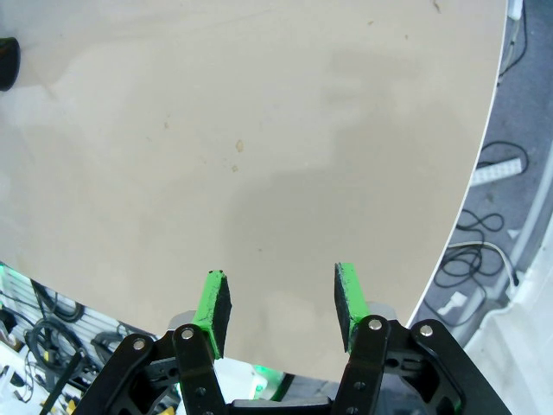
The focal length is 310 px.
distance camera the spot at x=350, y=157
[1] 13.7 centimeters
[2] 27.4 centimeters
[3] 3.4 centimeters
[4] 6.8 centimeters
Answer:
2
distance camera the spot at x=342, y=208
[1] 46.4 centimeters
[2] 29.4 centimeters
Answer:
2
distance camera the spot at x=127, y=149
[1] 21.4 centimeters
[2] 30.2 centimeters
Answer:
2
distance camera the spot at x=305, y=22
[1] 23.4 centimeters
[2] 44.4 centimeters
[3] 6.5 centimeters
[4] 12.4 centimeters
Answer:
1
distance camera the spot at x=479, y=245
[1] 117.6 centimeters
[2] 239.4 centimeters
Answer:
1
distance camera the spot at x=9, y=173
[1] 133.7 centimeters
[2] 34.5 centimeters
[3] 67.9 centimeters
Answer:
2
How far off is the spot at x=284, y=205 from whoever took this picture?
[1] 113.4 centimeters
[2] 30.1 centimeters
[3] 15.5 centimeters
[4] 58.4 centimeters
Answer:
2
